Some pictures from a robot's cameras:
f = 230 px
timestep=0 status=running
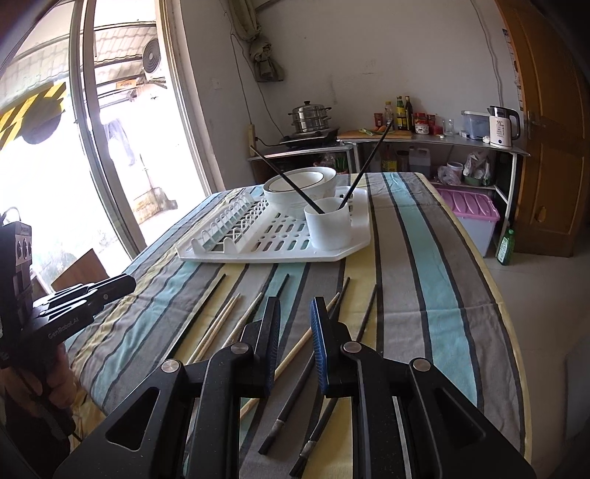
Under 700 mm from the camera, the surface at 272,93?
no
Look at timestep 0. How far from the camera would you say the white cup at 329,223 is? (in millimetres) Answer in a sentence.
Along the camera's viewing axis, the white cup at 329,223 is 318 mm out.
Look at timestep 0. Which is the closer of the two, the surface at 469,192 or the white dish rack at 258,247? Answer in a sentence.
Between the surface at 469,192 and the white dish rack at 258,247, the one that comes first in depth is the white dish rack at 258,247.
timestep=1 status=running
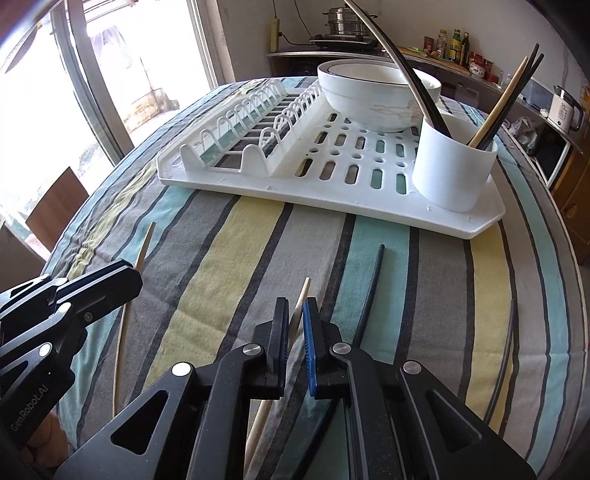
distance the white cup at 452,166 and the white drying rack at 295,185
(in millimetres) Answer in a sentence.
distance from the white cup at 452,166 to the white drying rack at 295,185 is roughly 128 mm
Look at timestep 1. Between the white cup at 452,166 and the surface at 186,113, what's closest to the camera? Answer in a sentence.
Comparing the white cup at 452,166 and the surface at 186,113, the smaller distance from the camera belongs to the white cup at 452,166.
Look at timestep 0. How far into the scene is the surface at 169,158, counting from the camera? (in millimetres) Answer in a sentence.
Judging by eye, the surface at 169,158 is 2584 mm from the camera.
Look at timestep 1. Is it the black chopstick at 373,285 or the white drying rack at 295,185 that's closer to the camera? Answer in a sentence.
Between the black chopstick at 373,285 and the white drying rack at 295,185, the one that comes first in depth is the black chopstick.
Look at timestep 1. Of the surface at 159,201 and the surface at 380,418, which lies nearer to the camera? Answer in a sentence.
Between the surface at 159,201 and the surface at 380,418, the lens is nearest to the surface at 380,418.
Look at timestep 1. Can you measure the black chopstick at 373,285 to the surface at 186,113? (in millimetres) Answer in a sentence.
A straight line from the black chopstick at 373,285 to the surface at 186,113 would be 500 mm long.
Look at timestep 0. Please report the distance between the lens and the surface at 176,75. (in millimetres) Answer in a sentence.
From where the picture was taken, the surface at 176,75 is about 953 mm away.
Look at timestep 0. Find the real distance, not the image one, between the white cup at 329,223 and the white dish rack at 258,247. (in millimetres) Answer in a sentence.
The 3D distance between the white cup at 329,223 and the white dish rack at 258,247 comes to 143 mm.
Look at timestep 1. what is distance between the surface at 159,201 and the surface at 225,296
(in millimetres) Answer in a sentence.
The estimated distance from the surface at 225,296 to the surface at 159,201 is 153 mm.
